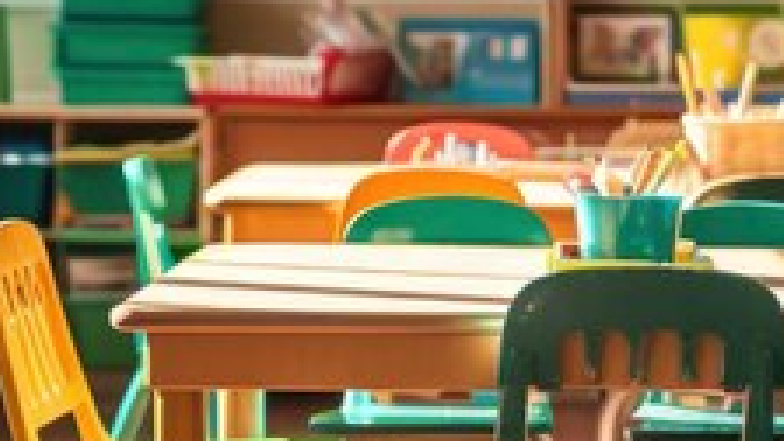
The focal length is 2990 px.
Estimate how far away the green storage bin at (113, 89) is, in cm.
873.4
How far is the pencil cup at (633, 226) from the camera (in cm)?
453.5
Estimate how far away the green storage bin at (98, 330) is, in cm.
872.7
